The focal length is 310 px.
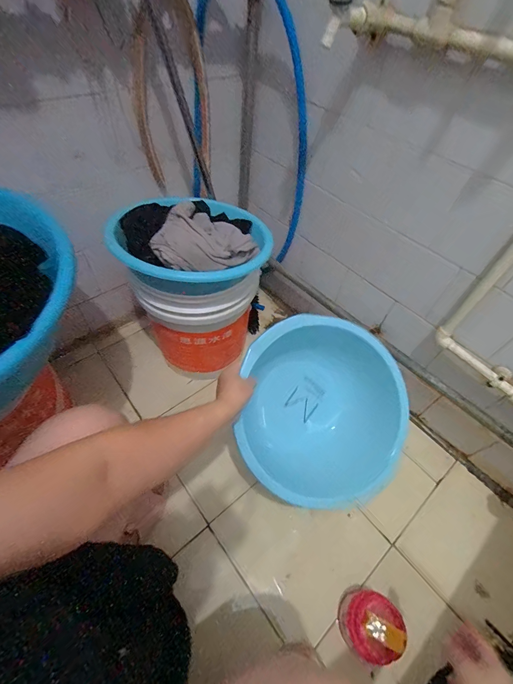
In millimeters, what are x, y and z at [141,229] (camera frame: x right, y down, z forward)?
(-257, -251, 684)

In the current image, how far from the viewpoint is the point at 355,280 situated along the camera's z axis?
0.835 m

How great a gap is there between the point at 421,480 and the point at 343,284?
1.828 ft

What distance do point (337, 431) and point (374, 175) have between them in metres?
0.584

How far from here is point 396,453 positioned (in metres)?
0.599

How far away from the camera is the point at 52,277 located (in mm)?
492

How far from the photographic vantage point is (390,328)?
784 millimetres

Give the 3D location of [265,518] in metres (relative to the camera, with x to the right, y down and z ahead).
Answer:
(0.021, 0.418, 0.727)

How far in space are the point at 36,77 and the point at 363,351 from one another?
68.5 centimetres

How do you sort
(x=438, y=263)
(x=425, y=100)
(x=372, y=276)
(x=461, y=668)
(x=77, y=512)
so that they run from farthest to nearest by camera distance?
(x=372, y=276)
(x=438, y=263)
(x=425, y=100)
(x=461, y=668)
(x=77, y=512)

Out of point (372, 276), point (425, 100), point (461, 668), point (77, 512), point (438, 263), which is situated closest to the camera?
point (77, 512)

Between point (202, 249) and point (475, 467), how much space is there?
0.885 metres

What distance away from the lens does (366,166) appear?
2.219 feet

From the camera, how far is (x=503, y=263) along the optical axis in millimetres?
525

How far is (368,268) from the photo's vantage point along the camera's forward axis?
31.57 inches

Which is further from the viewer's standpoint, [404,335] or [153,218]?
[404,335]

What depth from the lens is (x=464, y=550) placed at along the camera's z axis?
0.713 m

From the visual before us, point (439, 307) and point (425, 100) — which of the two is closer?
point (425, 100)

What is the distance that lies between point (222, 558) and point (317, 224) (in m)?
0.850

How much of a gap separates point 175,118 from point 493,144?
2.034 ft

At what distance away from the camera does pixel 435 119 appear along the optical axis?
1.715ft

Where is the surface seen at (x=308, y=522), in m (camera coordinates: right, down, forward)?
(0.122, 0.425, 0.722)
